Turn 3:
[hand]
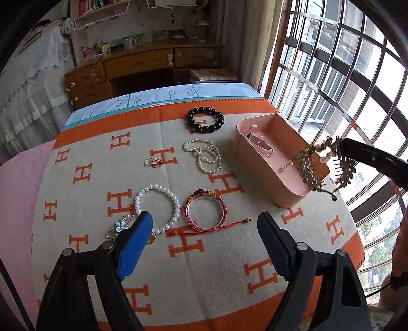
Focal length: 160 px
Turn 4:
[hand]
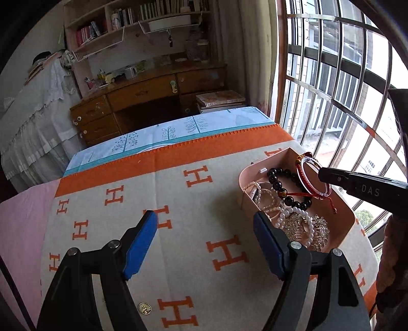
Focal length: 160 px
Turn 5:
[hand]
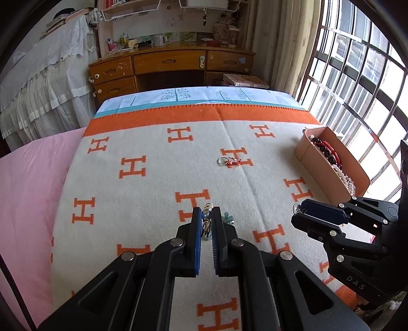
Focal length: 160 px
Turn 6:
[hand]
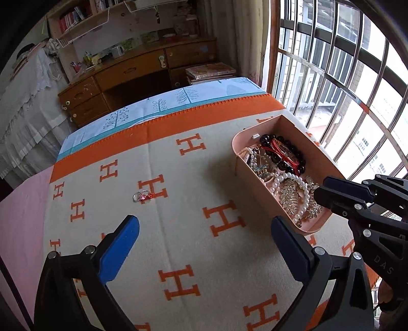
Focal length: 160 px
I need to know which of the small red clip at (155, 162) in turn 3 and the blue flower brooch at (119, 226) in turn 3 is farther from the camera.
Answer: The small red clip
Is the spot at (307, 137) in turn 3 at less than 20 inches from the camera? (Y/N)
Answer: N
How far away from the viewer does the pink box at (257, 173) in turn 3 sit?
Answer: 9.8 inches
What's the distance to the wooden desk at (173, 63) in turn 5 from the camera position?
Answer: 33.6 inches
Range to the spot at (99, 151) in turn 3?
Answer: 11.1 inches
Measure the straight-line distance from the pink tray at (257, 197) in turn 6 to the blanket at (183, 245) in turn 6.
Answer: 4.7 inches
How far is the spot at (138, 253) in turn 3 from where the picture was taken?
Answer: 3.2 inches
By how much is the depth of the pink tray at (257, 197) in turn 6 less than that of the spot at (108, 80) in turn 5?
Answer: 24.2 inches
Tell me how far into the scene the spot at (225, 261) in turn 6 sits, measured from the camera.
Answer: 6.9 inches
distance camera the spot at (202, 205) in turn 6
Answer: 8.8 inches
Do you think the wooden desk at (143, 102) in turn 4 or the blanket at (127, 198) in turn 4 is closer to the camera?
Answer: The blanket
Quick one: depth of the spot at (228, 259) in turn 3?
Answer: 7.2 inches
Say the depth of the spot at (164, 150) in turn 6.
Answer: 11.3 inches
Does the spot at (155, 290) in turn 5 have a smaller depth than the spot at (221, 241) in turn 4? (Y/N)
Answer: Y
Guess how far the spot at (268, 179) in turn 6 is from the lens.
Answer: 8.4 inches
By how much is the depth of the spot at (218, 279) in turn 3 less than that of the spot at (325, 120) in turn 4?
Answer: 14.0 inches
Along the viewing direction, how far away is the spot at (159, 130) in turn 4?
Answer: 16.9 inches
